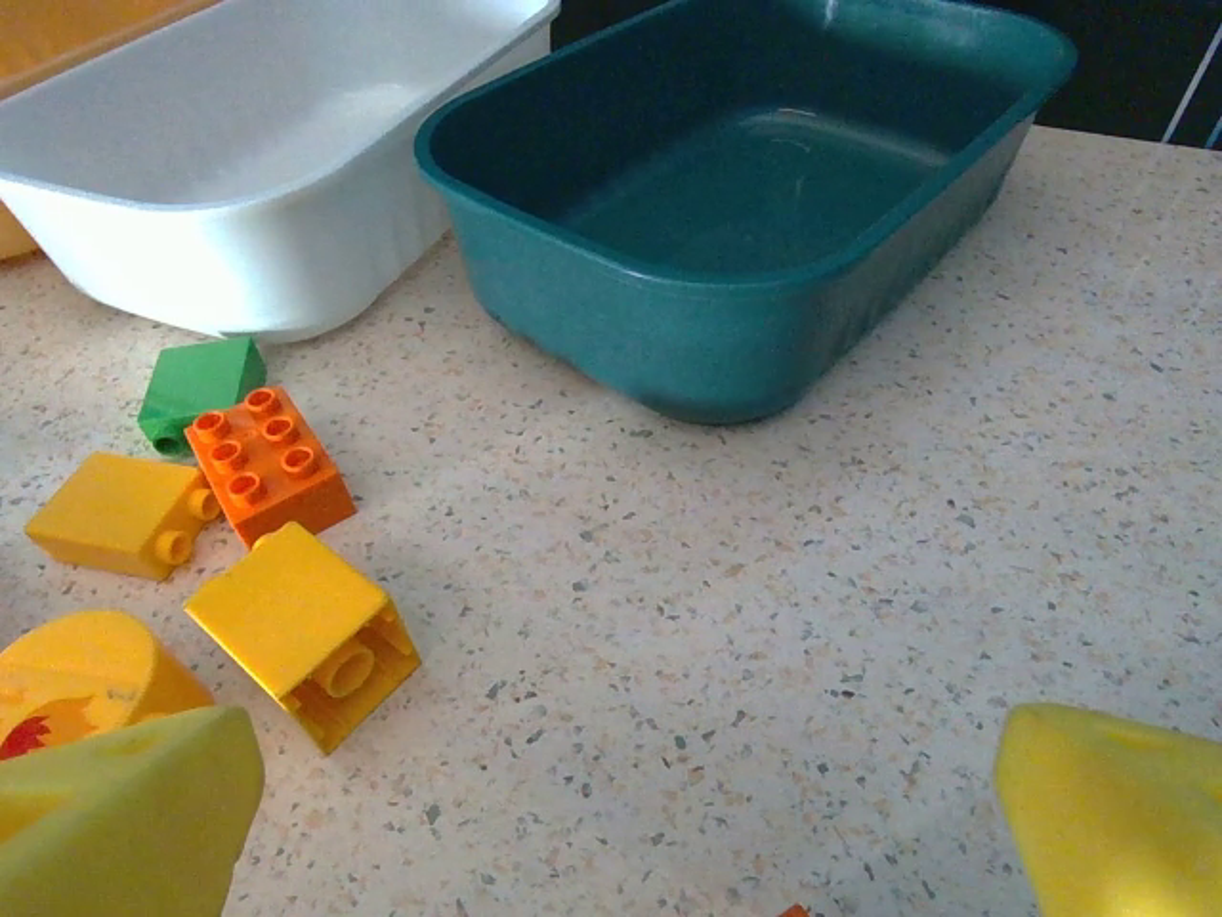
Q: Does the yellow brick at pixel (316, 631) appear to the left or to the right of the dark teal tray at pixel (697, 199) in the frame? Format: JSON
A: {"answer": "left"}
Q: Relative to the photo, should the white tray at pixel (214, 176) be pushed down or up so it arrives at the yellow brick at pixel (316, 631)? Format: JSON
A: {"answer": "down"}
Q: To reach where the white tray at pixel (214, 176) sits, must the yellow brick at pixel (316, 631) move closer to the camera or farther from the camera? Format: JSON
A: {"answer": "farther"}
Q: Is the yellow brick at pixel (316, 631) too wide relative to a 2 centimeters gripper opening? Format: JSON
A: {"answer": true}
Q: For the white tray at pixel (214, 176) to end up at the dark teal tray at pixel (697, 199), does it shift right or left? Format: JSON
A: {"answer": "right"}
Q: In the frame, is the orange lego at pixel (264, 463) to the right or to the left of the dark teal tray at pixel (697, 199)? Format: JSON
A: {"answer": "left"}
